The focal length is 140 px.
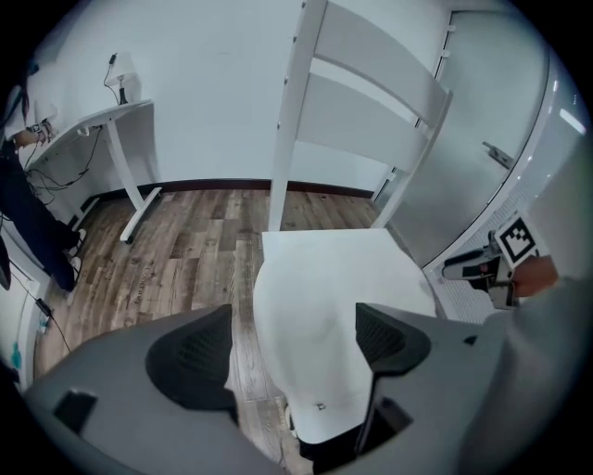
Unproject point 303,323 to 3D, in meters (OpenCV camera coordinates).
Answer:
(0.009, 0.135, 0.200)

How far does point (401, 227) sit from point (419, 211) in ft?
0.83

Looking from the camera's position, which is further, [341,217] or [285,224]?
[341,217]

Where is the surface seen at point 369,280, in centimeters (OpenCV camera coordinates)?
(15.2, 9.2, 27.2)

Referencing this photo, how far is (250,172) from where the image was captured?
112.3 cm

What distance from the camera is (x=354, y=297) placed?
0.24 meters

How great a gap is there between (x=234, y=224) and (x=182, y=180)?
741 mm

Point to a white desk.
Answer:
[111, 117]

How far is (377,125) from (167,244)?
3.743 ft

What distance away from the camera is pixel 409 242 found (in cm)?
117.6

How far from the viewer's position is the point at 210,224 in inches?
34.74

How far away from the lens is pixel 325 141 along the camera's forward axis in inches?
8.35

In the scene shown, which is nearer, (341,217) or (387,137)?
(387,137)

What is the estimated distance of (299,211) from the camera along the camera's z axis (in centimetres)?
114.9

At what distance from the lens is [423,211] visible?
1.00m

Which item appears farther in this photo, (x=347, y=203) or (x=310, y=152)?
(x=347, y=203)

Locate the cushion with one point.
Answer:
[315, 343]

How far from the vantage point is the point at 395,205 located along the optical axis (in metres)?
0.36

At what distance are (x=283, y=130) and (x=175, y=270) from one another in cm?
86.8
